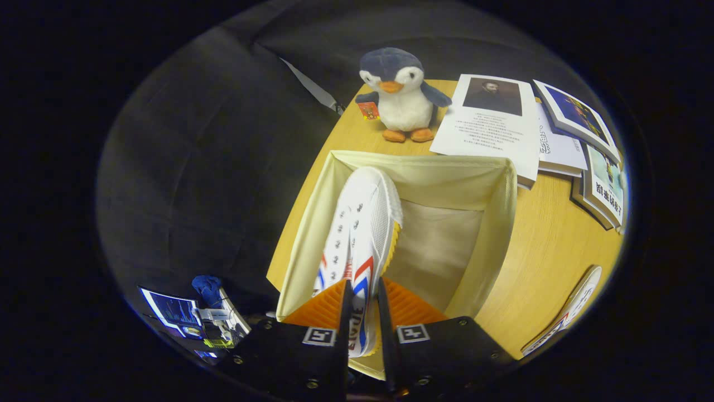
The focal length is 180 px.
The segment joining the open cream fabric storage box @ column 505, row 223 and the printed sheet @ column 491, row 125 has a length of 20.4 centimeters.
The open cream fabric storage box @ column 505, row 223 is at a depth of 11.9 centimeters.
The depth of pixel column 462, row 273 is 23.7 centimeters.
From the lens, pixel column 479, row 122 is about 22.3 centimeters away.
